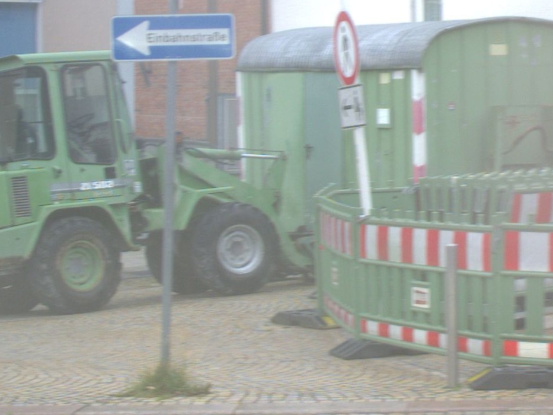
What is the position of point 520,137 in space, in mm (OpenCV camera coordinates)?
(2453, -695, 20388)

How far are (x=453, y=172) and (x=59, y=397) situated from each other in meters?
7.62

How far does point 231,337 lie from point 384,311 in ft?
7.73

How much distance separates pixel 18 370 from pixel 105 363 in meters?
0.72

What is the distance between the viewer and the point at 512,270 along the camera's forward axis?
13.1 meters

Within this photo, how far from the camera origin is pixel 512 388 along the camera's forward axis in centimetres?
1292

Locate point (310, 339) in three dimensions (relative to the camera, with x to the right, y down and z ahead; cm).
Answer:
(28, 108, 1671)

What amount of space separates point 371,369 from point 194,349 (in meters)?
2.00

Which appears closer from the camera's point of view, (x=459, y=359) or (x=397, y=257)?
(x=459, y=359)

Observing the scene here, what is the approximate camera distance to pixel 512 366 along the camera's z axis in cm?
1293

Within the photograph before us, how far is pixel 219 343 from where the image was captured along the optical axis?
16595mm

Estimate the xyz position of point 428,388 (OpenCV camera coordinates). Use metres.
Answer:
(1.01, 1.20, 13.58)

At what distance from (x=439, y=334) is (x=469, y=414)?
1.37 m

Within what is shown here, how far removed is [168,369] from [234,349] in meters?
1.07

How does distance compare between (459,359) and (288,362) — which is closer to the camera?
(459,359)

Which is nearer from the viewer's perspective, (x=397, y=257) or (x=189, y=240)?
(x=397, y=257)

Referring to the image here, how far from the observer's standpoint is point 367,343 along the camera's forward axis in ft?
53.5

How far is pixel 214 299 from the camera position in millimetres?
21560

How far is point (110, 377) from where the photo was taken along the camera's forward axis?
48.4ft

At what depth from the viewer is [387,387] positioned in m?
13.4

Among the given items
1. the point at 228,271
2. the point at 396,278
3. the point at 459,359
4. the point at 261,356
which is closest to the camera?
the point at 459,359

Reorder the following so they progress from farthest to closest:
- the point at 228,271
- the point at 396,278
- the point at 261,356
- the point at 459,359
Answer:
the point at 228,271, the point at 261,356, the point at 396,278, the point at 459,359

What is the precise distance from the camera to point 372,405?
42.5 feet
